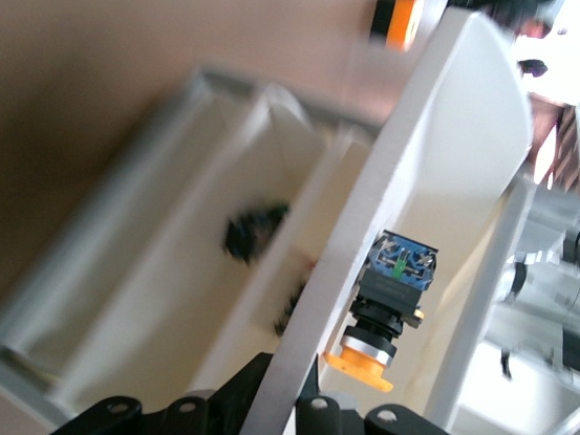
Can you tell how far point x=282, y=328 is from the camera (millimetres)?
About 355 mm.
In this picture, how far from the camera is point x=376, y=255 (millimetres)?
Roughly 207 mm.
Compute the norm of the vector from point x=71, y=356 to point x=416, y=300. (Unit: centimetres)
Estimated: 21.4 cm.
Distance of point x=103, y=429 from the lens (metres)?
The depth is 0.104 m.
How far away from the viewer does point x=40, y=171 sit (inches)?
10.8 in.
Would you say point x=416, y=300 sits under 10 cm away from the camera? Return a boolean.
false
